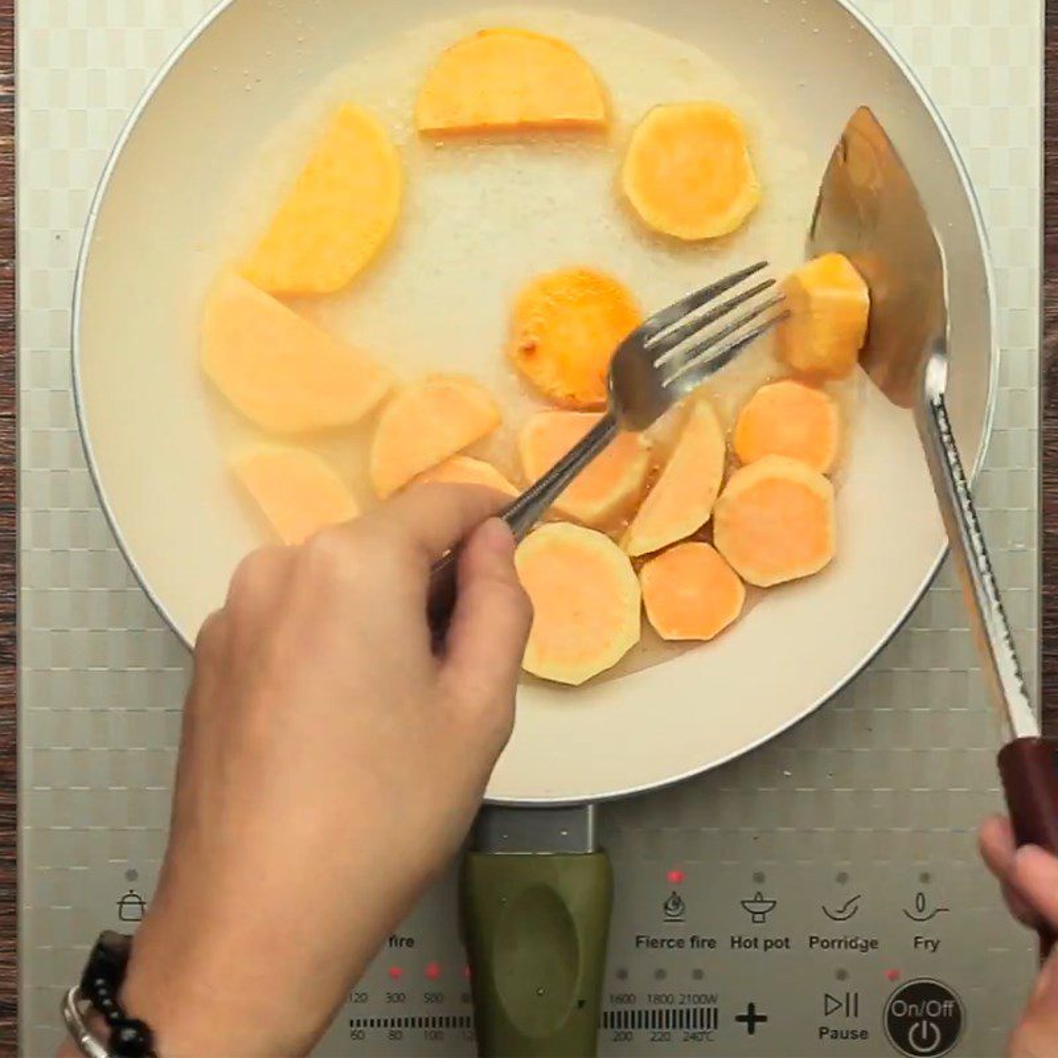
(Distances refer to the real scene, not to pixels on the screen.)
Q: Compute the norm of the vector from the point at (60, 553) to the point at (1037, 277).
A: 0.294 m.
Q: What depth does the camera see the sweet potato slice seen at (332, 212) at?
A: 0.589 m.
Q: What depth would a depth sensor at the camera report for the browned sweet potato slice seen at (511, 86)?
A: 0.588 m.
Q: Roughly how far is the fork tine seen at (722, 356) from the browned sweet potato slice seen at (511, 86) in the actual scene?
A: 0.100 m.
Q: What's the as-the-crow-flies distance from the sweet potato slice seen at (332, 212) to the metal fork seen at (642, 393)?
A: 0.105 m.
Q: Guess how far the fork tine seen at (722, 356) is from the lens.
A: 0.577 m.
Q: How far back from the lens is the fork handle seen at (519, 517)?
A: 0.485 m.
